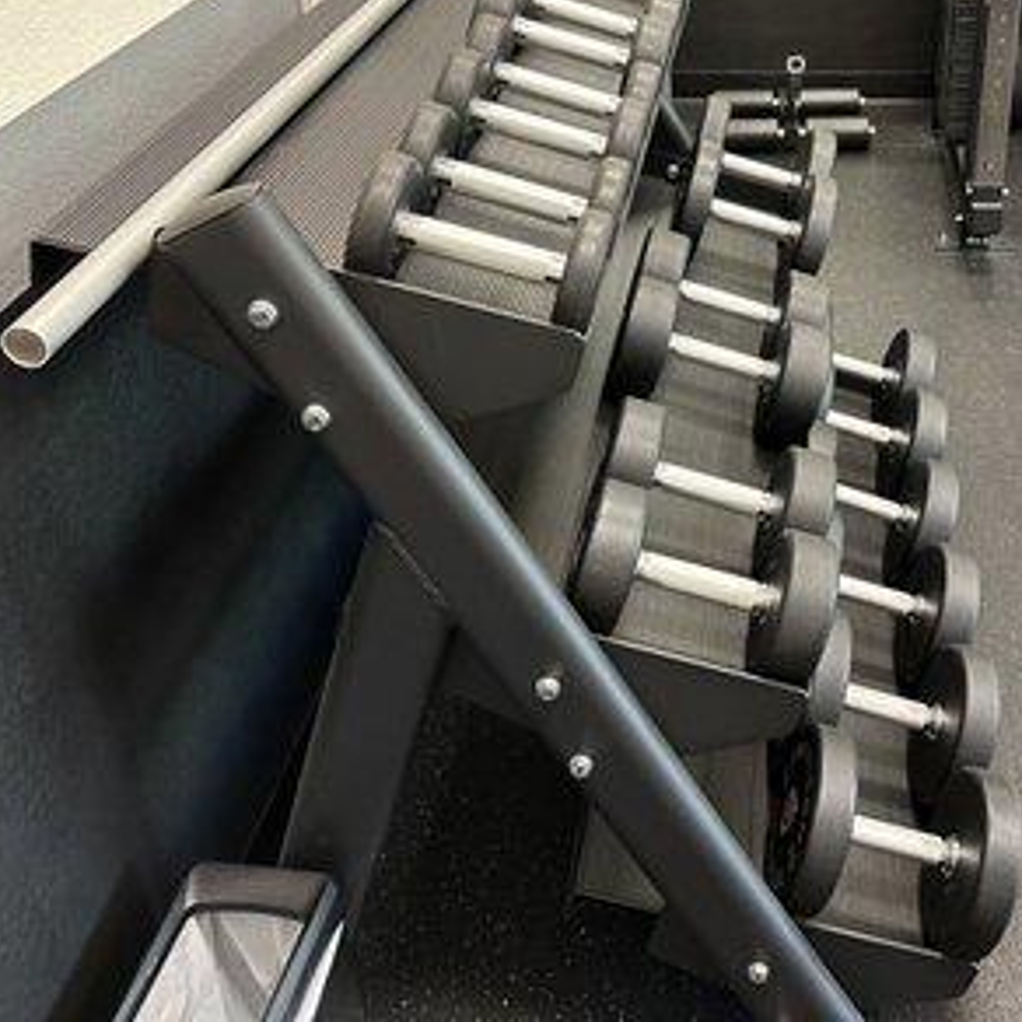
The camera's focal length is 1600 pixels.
pixel column 61, row 453 camera distance ... 5 ft
camera-to-pixel column 474, row 820 distance ... 7 ft
camera proximity pixel column 306, row 295 vs the black dumbbell head at column 978, row 869 ... Pixel column 306, row 295
